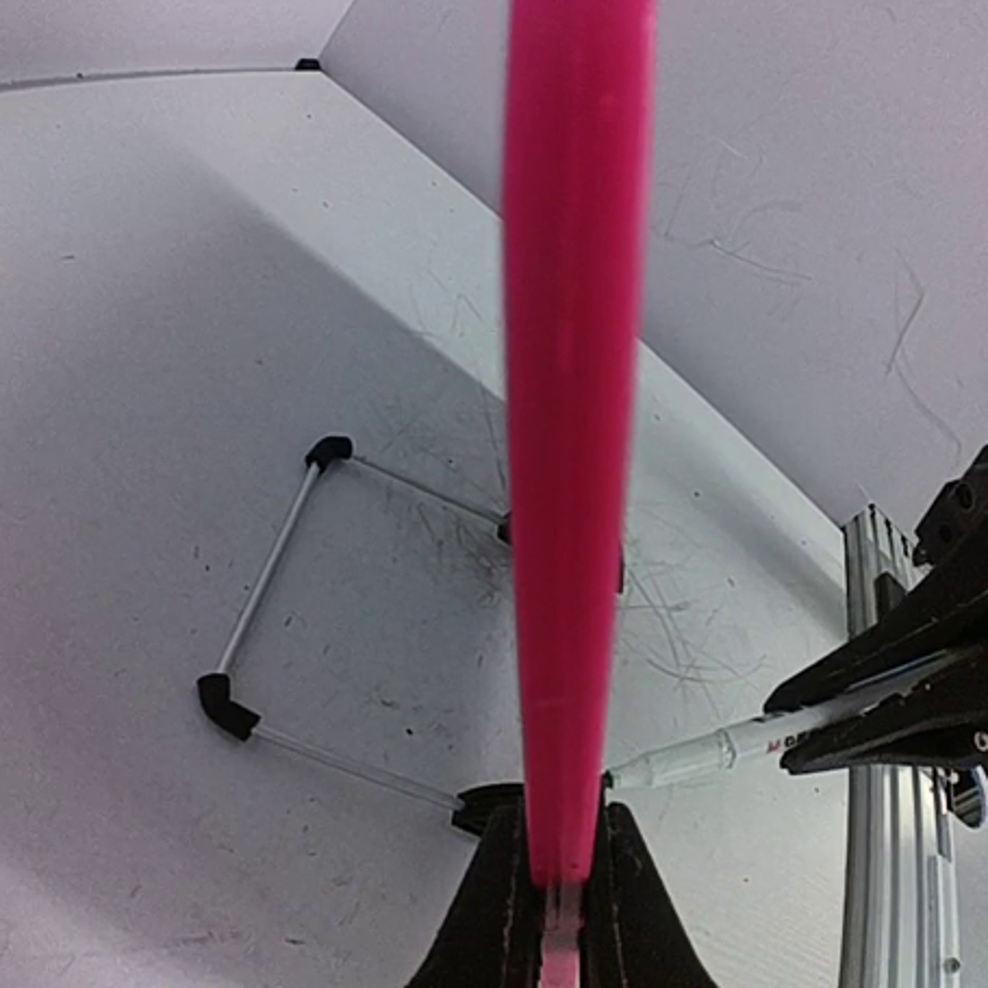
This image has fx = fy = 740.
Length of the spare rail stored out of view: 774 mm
What horizontal-and-vertical displacement aligns the gripper with the pink strip at pixel (578, 381)? In centimetres, please. Count right and down as positive. -> [+0.0, -7.5]
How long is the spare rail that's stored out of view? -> 774 mm
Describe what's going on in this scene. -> Black gripper jaws at the bottom hold a long pink object upright close to the camera, while another black gripper on the right holds a white pen-like object. Behind them is a scuffed white surface with a frame of thin clear rods and black corner pieces, and a metal rail stands on the right.
would 10 cm of forward travel leave the gripper short of the marker at pixel (704, 763)
Yes or no? -> no
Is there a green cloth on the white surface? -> No, there isn't.
how much left or right till im lined up with the marker at pixel (704, 763)
In centimetres, please. Positive means right. -> +3.0
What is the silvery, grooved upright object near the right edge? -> A slotted metal rail
